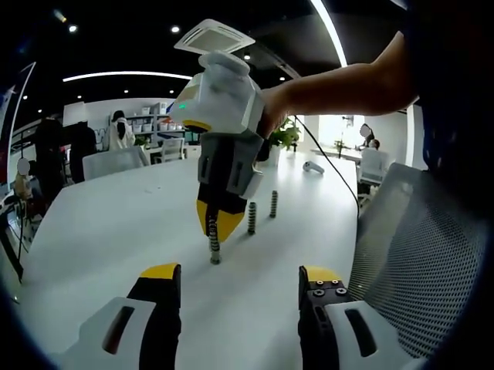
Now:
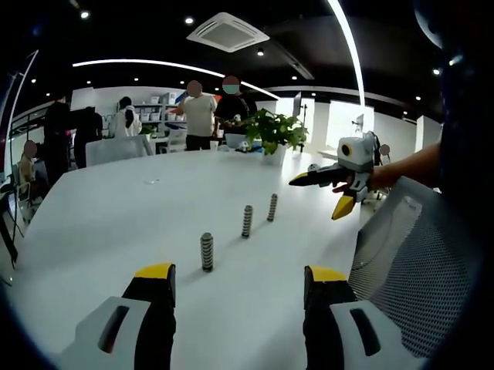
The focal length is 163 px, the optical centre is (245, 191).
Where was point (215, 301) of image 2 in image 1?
[229, 294]
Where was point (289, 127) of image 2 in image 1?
[282, 128]
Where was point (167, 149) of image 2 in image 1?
[162, 159]
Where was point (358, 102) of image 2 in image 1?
hidden
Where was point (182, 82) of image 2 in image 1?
[172, 92]
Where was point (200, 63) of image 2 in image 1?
[188, 71]
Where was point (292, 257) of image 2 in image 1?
[297, 248]
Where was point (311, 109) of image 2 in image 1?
hidden
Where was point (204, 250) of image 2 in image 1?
[211, 244]
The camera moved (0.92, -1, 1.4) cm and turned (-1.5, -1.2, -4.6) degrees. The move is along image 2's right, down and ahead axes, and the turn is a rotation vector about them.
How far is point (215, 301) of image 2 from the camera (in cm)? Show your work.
In image 1: (229, 294)
Lens distortion: too large to triangulate
Depth by eye ≈ 15.3 cm
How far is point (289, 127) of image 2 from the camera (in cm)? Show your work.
In image 1: (282, 128)
Lens distortion: too large to triangulate
Depth by eye ≈ 83.9 cm
